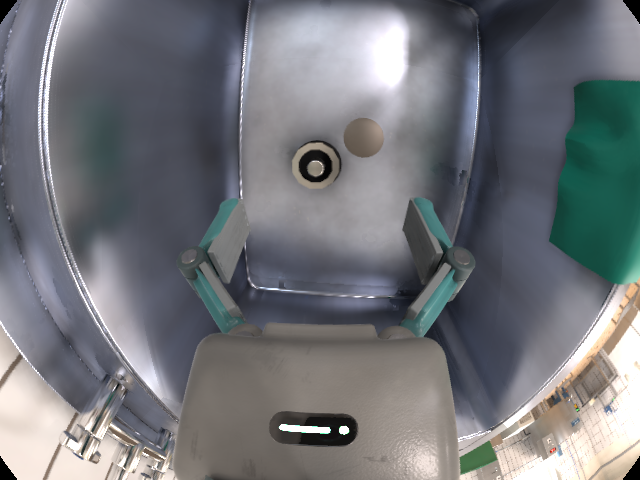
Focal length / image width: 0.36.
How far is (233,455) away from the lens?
0.107 feet

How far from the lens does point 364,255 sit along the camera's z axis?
39.4 centimetres

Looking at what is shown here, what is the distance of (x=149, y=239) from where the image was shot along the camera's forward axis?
0.15 m

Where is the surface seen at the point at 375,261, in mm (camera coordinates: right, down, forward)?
(97, 38, 398)

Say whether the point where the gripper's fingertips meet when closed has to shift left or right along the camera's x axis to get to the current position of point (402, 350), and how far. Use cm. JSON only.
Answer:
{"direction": "right", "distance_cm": 1.7}

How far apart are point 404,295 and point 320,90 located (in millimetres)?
390

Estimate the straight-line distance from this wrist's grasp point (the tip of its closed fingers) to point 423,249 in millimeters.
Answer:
59

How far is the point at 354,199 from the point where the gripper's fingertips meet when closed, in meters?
0.23

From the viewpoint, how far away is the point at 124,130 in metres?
0.11

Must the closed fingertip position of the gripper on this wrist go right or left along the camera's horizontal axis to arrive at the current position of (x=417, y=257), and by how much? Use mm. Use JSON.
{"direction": "right", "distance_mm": 48}

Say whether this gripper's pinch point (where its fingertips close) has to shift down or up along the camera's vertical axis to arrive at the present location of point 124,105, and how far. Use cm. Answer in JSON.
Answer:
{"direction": "up", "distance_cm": 7.5}

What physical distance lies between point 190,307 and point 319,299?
247 millimetres

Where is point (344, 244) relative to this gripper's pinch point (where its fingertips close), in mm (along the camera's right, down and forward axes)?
(37, 24, 251)

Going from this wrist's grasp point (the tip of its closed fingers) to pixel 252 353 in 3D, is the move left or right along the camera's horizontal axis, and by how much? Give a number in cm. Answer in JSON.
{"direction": "left", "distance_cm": 2.0}

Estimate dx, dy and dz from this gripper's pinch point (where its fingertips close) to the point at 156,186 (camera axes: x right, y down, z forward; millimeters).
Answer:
(-138, -28, 20)

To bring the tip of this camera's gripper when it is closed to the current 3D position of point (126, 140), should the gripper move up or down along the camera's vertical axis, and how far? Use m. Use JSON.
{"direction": "up", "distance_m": 0.053}

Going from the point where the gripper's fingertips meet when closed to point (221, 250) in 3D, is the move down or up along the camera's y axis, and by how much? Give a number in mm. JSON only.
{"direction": "down", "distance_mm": 21}

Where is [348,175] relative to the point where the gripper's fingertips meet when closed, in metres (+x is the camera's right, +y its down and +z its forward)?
(0.039, -0.080, 0.202)

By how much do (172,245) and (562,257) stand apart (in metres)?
0.38

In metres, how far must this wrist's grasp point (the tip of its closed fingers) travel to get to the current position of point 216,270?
0.07
